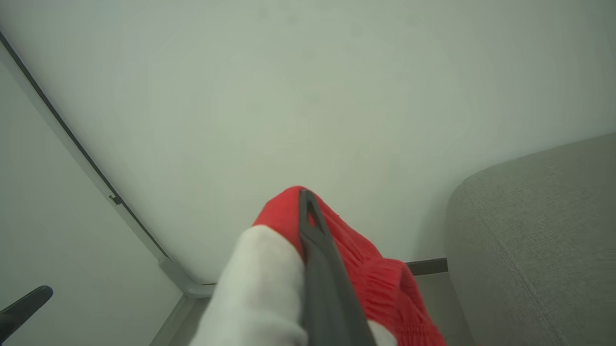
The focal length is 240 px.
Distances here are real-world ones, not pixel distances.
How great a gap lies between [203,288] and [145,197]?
1.290 ft

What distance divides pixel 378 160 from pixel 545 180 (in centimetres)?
26.6

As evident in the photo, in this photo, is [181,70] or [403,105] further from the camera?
[181,70]

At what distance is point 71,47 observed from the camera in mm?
525

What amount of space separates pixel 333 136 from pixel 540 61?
0.359 metres

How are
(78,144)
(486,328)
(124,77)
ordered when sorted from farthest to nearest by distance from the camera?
1. (78,144)
2. (124,77)
3. (486,328)

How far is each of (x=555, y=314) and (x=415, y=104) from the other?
1.181ft

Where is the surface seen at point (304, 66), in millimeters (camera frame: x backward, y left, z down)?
(-446, 8, -235)

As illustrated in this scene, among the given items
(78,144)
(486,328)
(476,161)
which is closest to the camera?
(486,328)

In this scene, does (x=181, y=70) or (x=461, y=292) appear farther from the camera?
(x=181, y=70)

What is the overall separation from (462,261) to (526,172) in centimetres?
16.8

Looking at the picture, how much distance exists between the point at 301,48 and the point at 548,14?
38.4 cm

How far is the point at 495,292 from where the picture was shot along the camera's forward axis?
27.0cm

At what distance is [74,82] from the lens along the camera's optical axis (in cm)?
57.5

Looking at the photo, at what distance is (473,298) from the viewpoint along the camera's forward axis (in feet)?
1.133

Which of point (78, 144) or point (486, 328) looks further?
point (78, 144)

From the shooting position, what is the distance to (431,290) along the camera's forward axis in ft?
2.021

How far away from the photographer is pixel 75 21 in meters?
0.489

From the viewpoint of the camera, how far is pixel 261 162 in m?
0.578

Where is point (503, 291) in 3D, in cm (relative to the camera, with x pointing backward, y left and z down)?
(-25.9, -21.9, 11.4)

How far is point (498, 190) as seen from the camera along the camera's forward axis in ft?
1.146

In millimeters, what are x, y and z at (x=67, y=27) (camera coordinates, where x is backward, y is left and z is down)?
(-501, 551, -371)

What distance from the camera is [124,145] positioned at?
65.4cm
